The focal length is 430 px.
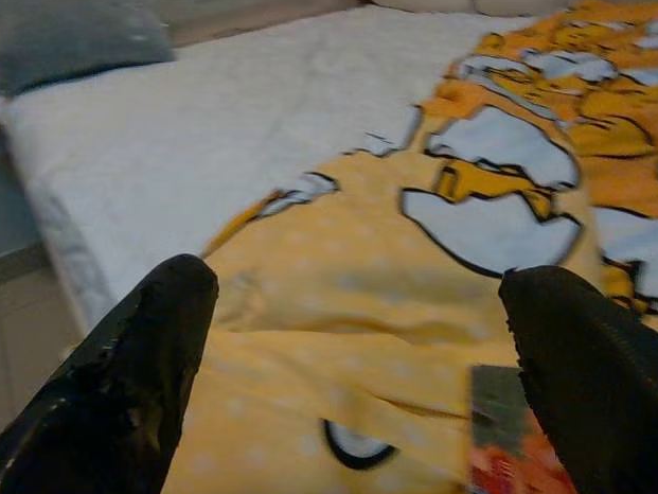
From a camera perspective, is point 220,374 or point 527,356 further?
point 220,374

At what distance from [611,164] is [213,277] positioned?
451 mm

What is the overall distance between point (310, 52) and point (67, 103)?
1.753ft

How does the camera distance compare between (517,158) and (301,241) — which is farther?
(517,158)

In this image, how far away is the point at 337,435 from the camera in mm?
217

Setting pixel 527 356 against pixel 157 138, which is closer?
pixel 527 356

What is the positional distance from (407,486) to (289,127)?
539 mm

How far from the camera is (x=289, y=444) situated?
8.37 inches

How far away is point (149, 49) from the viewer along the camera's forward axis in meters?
1.031

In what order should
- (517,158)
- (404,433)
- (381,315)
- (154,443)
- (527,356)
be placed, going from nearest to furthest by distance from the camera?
(154,443), (527,356), (404,433), (381,315), (517,158)

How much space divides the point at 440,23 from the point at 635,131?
789 millimetres

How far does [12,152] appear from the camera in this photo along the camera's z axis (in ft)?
2.667

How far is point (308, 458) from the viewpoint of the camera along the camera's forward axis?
0.686 ft

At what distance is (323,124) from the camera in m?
0.648

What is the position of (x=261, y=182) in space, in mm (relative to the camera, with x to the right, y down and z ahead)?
(-82, -76, 517)

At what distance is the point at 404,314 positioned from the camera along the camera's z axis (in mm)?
277

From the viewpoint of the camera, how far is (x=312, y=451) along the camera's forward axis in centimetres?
21.1

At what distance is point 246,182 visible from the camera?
1.713ft

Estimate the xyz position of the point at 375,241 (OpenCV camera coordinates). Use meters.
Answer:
(0.032, -0.004, 0.302)

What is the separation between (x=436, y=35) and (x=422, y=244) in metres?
0.899

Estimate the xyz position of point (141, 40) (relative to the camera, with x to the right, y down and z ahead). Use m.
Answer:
(-0.445, -0.488, 1.017)

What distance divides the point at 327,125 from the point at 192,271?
1.902 ft

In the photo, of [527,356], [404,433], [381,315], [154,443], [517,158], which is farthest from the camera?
[517,158]
